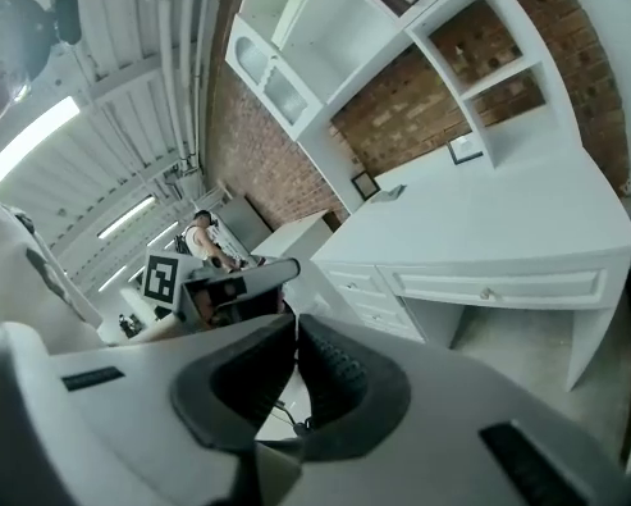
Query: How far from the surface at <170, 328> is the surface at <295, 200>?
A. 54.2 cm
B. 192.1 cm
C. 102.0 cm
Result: B
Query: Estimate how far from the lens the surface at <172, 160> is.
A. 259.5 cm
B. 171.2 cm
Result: A
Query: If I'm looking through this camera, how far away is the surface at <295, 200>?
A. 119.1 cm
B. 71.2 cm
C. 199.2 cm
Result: C
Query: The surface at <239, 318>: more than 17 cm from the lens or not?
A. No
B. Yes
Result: B
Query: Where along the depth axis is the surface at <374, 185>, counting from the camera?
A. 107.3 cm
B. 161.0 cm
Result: A
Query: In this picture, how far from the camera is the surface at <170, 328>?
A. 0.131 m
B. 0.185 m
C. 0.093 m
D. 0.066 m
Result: B
